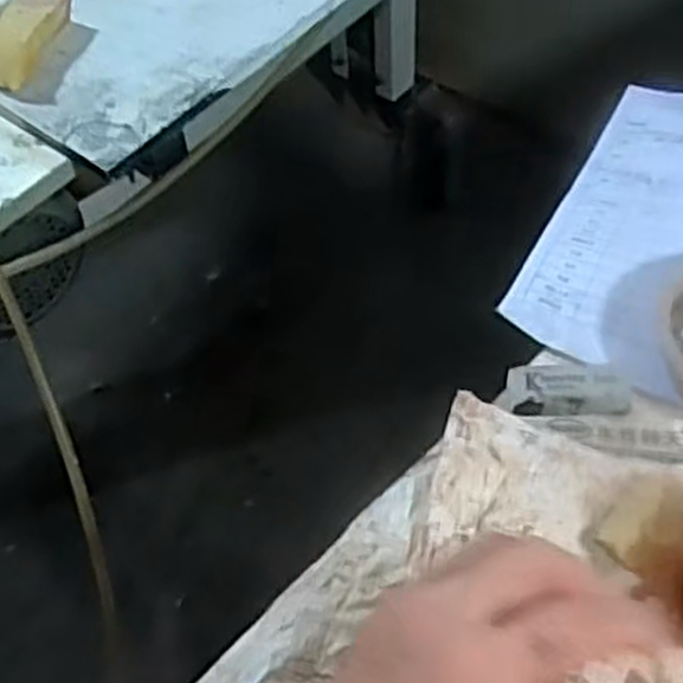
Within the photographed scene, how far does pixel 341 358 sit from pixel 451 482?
1.15 meters

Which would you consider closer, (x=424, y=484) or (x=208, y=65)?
(x=424, y=484)

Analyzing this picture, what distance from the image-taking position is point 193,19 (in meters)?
0.79

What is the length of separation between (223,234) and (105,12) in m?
1.01

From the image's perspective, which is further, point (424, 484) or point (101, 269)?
point (101, 269)

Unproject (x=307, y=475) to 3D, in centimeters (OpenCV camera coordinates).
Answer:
(-5.8, 22.3, 155.0)

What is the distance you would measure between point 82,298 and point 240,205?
357mm

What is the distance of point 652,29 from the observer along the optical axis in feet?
5.33

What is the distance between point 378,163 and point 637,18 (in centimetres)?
54.5

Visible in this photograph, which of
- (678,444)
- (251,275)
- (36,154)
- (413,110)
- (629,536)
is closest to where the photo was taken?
(629,536)

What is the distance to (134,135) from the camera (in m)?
0.70

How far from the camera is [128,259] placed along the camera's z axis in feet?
5.91

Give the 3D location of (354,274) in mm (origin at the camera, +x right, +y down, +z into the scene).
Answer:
(24, -127, 1742)

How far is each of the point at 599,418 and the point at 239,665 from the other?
25.6cm

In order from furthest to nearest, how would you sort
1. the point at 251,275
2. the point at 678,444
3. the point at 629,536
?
the point at 251,275
the point at 678,444
the point at 629,536

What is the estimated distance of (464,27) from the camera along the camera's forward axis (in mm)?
1824

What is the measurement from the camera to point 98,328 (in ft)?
5.60

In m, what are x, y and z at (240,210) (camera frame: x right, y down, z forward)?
(-0.198, -0.259, 1.813)

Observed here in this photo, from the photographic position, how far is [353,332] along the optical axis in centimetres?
169.4

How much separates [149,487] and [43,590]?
0.756ft

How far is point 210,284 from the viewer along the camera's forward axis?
174.9cm

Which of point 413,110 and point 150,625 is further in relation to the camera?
point 413,110

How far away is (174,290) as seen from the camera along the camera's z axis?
1.75 meters
